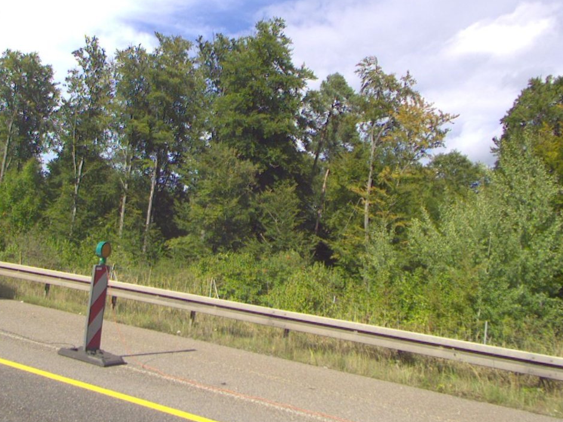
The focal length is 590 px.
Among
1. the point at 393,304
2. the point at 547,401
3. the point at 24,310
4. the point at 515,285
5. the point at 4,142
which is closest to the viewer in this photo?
the point at 547,401

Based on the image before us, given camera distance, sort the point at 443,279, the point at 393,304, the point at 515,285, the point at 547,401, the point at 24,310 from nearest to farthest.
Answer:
the point at 547,401 < the point at 24,310 < the point at 393,304 < the point at 443,279 < the point at 515,285

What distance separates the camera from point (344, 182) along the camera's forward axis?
55.6 m

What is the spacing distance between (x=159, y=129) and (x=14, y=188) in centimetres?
2633

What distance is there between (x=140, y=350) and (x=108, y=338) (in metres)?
0.87

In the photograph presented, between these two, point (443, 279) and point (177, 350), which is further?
point (443, 279)

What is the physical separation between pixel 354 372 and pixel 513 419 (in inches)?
98.1

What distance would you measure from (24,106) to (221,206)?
44913 mm

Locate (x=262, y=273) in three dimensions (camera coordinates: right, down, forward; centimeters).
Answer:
(-71, 214, 2112)

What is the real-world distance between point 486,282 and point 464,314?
14.4 feet

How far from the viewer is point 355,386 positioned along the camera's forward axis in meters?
8.10

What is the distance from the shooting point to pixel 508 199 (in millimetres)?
26304

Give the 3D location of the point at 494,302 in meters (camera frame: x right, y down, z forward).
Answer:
(8.08, 3.47, 24.03)

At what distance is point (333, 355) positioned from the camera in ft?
31.8

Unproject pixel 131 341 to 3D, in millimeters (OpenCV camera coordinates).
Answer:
(-2375, 1975, 8959)

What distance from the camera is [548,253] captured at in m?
24.5

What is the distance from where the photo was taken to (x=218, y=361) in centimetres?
845

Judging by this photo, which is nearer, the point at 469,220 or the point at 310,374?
the point at 310,374

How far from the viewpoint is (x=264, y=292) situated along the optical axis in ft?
74.1

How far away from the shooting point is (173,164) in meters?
75.5

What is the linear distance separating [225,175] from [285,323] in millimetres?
34676

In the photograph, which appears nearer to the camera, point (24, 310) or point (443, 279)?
point (24, 310)

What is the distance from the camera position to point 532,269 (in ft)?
81.4
